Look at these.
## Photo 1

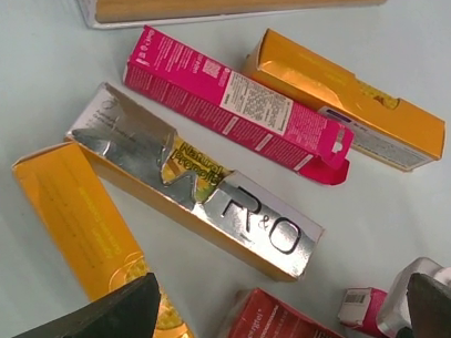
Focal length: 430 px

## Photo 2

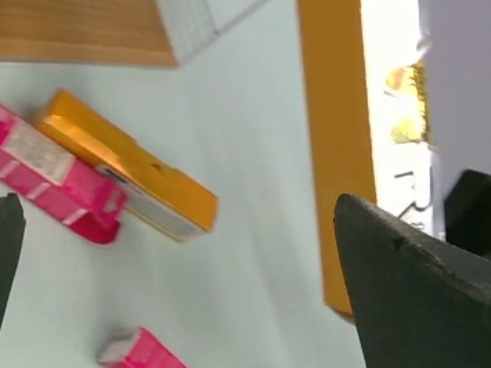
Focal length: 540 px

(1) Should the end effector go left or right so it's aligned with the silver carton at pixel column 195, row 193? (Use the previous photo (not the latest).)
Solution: I'm going with left.
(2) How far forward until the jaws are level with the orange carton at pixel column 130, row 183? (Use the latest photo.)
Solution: Approximately 7.6 inches.
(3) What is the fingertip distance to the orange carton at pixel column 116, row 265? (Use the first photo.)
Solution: Estimated at 5.9 inches.
